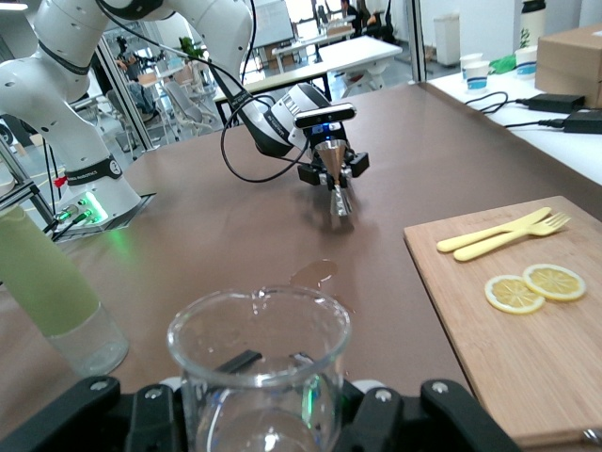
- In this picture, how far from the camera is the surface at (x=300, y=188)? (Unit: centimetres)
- Approximately 82.6 centimetres.
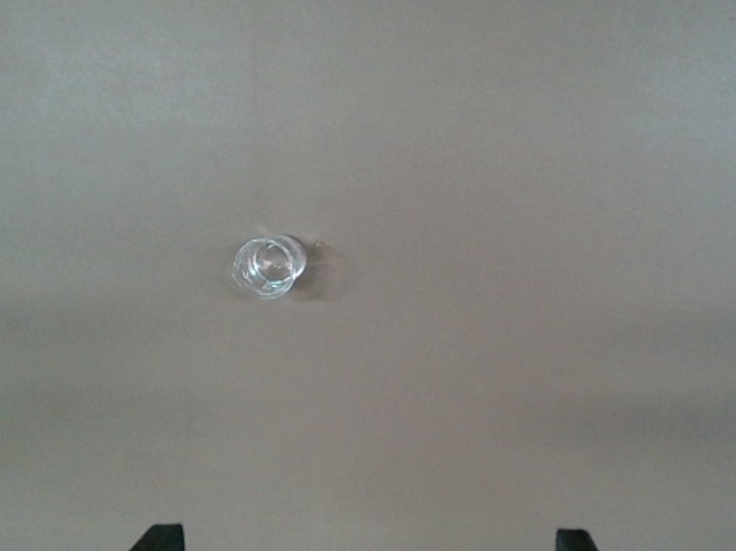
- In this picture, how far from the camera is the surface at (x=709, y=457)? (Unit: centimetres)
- Approximately 55.3 centimetres.
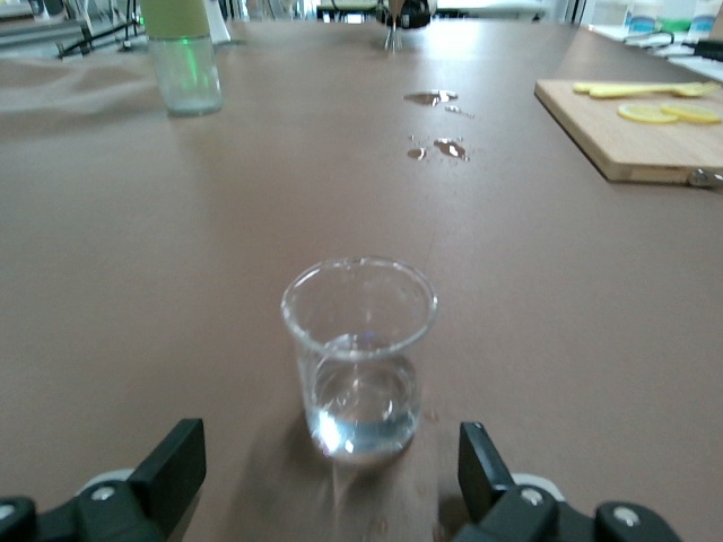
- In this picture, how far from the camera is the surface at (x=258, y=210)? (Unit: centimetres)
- Approximately 32.0 centimetres.
